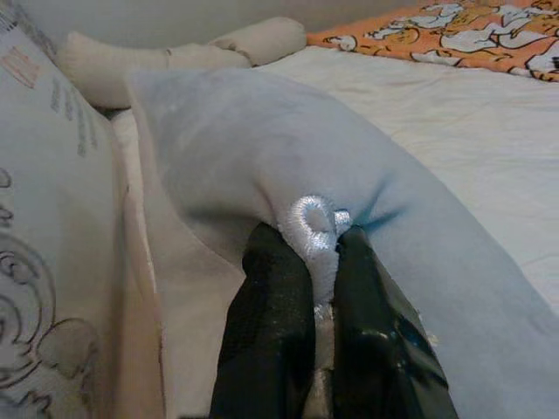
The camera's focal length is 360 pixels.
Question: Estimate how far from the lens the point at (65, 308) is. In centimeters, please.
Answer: About 24.2 cm.

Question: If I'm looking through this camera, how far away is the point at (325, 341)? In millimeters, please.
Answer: About 69 mm.

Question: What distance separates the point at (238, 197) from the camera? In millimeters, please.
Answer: About 108 mm.

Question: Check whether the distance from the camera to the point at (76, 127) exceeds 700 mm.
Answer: Nope.

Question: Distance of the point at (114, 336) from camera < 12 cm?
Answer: Nope.

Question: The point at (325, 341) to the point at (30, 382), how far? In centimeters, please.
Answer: About 19.2 cm.

